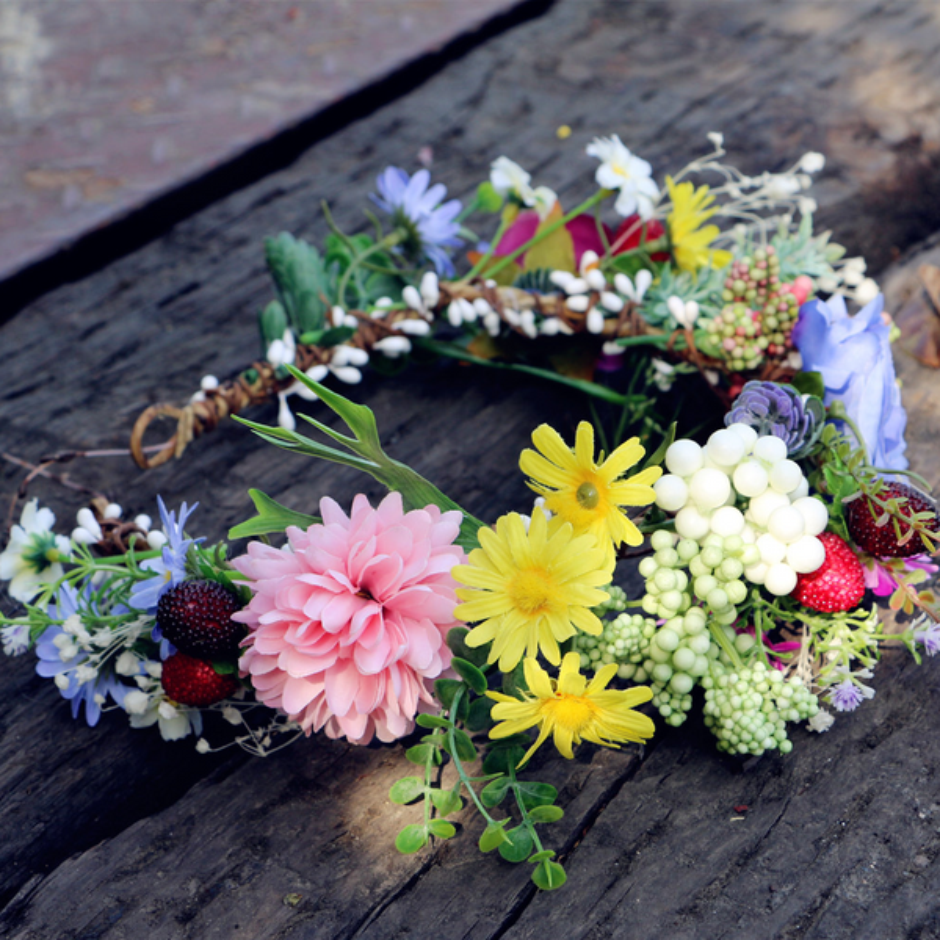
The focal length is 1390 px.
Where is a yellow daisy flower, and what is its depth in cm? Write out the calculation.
Position in the image: (572, 708)
Edge pixels: (494, 707), (650, 719)
Apparent size = sqrt((650 - 494)^2 + (719 - 707)^2) = 156 px
Actual size: about 3.4 cm
Depth = focal length * actual size / apparent size = 1390 * 3.4 / 156 = 30.3 cm
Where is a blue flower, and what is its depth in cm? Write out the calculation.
Position in the image: (857, 372)
Edge pixels: (821, 301), (903, 469)
Apparent size = sqrt((903 - 821)^2 + (469 - 301)^2) = 187 px
Actual size: about 4.8 cm
Depth = focal length * actual size / apparent size = 1390 * 4.8 / 187 = 35.7 cm
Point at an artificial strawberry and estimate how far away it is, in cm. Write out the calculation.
Position in the image: (201, 619)
Edge pixels: (162, 596), (238, 643)
Apparent size = sqrt((238 - 162)^2 + (643 - 596)^2) = 89 px
Actual size: about 2.0 cm
Depth = focal length * actual size / apparent size = 1390 * 2.0 / 89 = 31.2 cm
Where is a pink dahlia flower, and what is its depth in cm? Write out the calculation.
Position in the image: (351, 616)
Edge pixels: (301, 726), (417, 509)
Apparent size = sqrt((417 - 301)^2 + (726 - 509)^2) = 246 px
Actual size: about 5.3 cm
Depth = focal length * actual size / apparent size = 1390 * 5.3 / 246 = 29.9 cm
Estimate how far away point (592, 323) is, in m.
0.399
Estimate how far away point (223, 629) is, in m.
0.313
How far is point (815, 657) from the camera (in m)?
0.325
